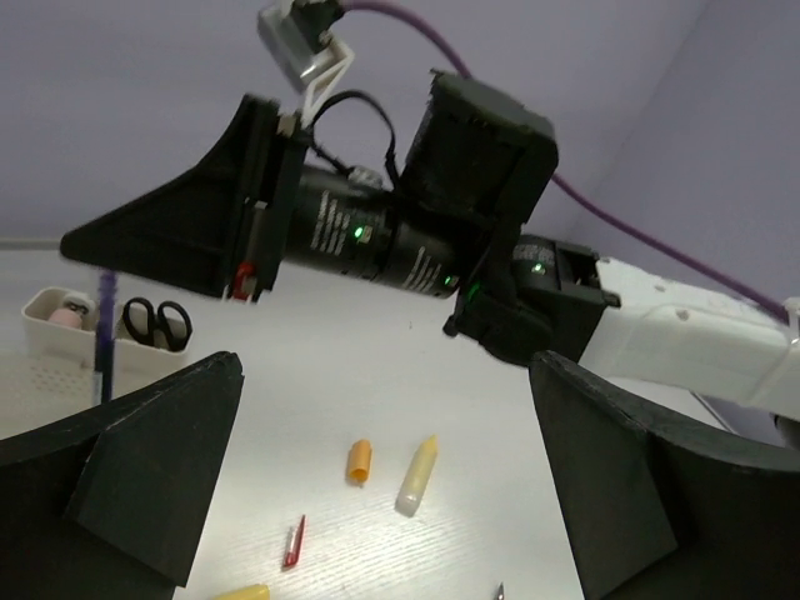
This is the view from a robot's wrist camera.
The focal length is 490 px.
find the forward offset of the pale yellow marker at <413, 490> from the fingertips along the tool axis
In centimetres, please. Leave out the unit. 9.5
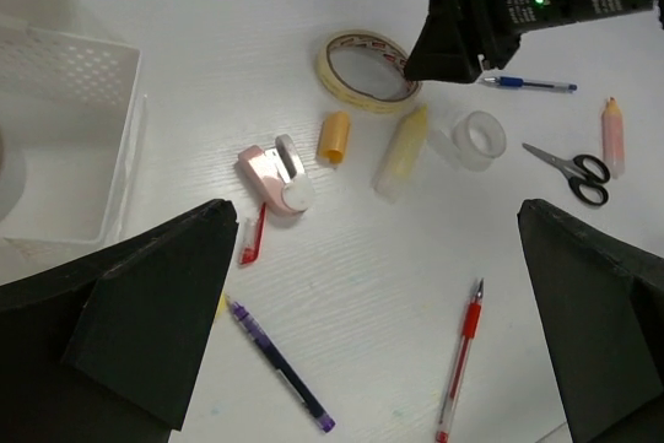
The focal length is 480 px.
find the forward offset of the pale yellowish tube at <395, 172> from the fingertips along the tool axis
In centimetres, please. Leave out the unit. 17.9
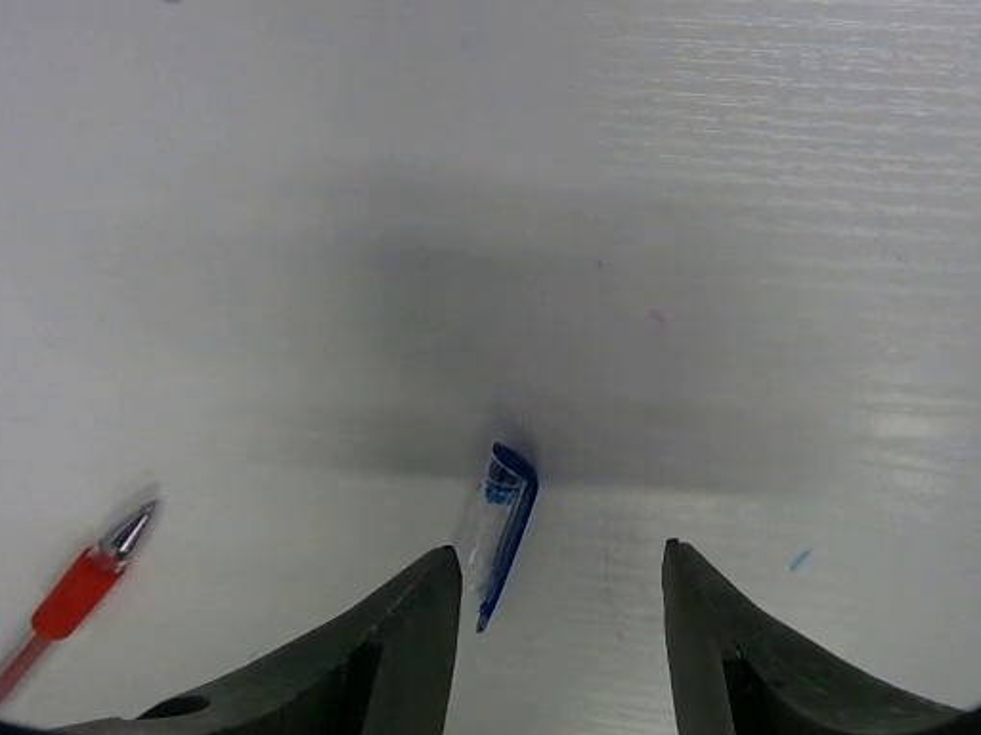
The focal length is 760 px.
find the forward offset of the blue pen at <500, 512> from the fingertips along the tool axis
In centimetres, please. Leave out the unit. 2.3
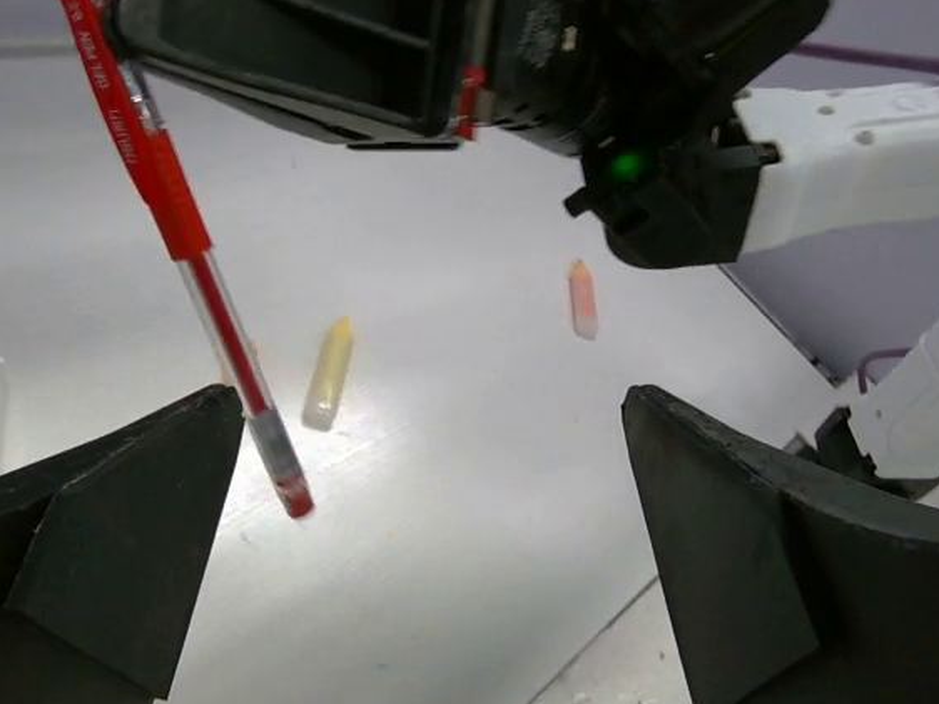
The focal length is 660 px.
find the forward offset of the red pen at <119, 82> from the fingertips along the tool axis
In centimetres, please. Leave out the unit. 4.2
